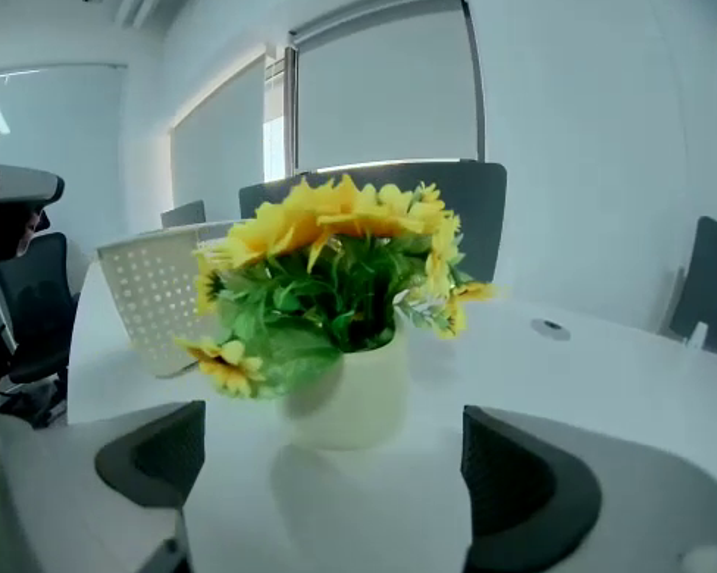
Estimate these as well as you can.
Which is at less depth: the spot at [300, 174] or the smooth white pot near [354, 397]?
the smooth white pot near [354, 397]
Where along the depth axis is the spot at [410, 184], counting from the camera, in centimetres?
43.0 centimetres
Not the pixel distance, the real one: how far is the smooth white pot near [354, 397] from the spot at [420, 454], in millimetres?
70 millimetres
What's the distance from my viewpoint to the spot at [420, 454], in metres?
0.129 metres
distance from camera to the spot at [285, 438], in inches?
5.3 inches
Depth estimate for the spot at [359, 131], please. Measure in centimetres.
70.7 centimetres
